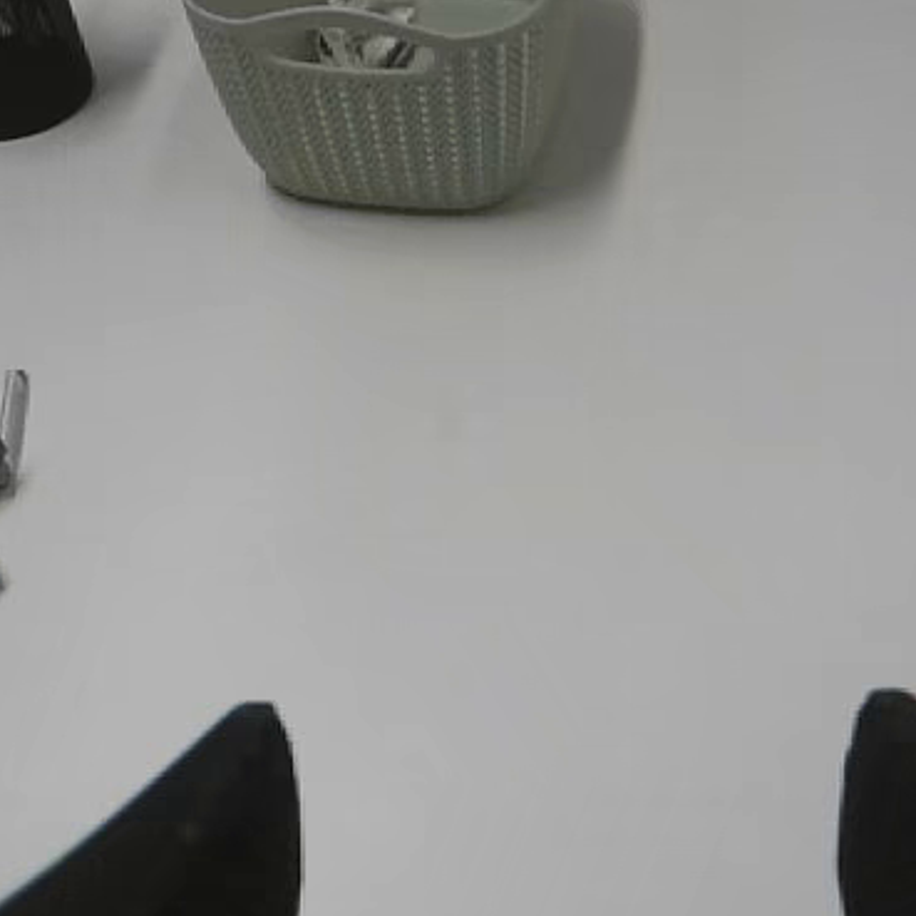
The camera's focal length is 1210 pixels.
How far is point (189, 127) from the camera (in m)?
0.569
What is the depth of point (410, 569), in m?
0.410
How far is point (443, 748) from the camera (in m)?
0.370
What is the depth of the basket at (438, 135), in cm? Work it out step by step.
Actual size ≈ 13.6 cm
Edge pixels: (222, 99), (557, 99)
Size in the image = 557 − 222 = 335 px
Distance from the camera = focal length × actual size / size in the image = 1210 × 13.6 / 335 = 49.1 cm
